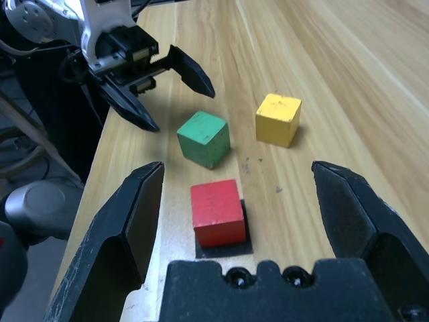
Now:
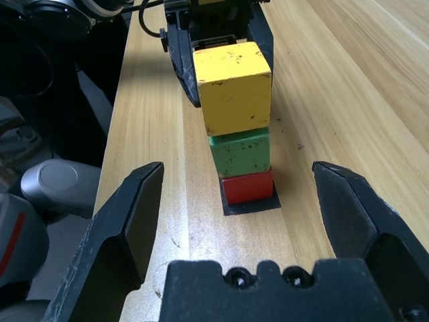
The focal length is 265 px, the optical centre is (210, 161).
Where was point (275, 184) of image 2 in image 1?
[249, 228]
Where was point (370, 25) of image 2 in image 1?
[356, 68]
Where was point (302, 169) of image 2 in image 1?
[278, 213]
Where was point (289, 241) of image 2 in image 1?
hidden
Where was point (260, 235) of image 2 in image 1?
hidden
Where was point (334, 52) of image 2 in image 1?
[320, 93]
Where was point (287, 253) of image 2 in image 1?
hidden
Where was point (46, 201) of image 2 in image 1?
[29, 223]
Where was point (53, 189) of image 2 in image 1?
[37, 212]
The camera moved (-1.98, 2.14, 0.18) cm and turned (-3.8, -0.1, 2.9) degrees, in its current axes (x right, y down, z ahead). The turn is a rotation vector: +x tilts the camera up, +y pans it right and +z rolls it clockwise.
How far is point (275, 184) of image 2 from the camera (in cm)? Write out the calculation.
Match in image 1: (249, 228)
Lens distortion: small
Corrected for the turn = (249, 228) rotated by (3.8, 0.1, -2.9) degrees = (252, 208)
Shift in y = 208 − 184 = 24 px
Pixels from centre = 208 − 161 = 47 px
Depth = (focal length × move down − pixels from centre × move ahead) ÷ shift = (265 × 2.14 − 47 × 0.18) ÷ 24 = (567.1 − 8.46) ÷ 24 = 558.64 ÷ 24 = 23.3 cm
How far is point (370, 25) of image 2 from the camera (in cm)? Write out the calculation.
Match in image 1: (356, 68)
Lens distortion: small
Corrected for the turn = (356, 68) rotated by (3.8, 0.1, -2.9) degrees = (355, 40)
Shift in x = 355 − 370 = -15 px
Pixels from centre = 355 − 210 = 145 px
Depth = (focal length × move right − pixels from centre × move ahead) ÷ shift = (265 × (-1.98) − 145 × 0.18) ÷ (-15) = (-524.7 − 26.1) ÷ (-15) = -550.8 ÷ (-15) = 36.7 cm
